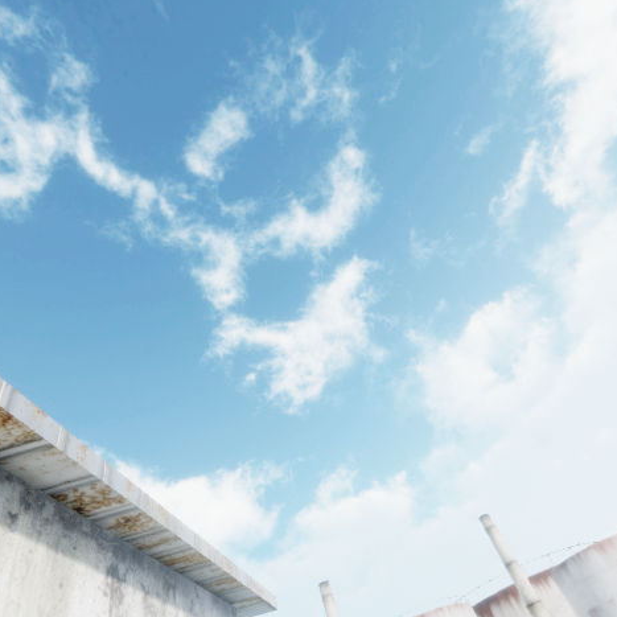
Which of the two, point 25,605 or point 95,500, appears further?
point 95,500

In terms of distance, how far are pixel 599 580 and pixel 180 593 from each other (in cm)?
6261

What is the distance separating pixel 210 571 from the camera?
4.43m

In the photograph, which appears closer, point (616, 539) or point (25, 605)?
point (25, 605)

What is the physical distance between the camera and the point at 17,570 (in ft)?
8.34

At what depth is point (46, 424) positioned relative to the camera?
9.04 ft

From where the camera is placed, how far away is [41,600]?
260 cm

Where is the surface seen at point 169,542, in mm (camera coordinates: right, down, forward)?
(-1302, 2243, 3841)

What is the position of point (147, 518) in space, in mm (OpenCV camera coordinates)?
(-1364, 1821, 3496)

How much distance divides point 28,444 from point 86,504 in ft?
2.76

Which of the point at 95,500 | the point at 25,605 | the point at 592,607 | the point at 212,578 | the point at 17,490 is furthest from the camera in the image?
the point at 592,607

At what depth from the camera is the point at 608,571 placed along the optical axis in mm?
45335

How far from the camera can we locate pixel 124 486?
3305 mm

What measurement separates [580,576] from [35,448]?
6552cm

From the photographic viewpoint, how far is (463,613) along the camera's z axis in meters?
47.2

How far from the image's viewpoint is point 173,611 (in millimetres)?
3939

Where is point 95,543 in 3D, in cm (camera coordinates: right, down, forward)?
(-171, 193, 331)

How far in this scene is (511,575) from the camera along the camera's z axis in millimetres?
48154

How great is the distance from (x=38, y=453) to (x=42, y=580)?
2.74 ft

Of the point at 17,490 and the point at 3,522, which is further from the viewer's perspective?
the point at 17,490

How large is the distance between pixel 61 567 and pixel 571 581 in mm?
65921

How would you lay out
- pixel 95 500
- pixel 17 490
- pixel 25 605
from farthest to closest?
pixel 95 500 → pixel 17 490 → pixel 25 605

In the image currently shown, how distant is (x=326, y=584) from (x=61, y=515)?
62.5 metres
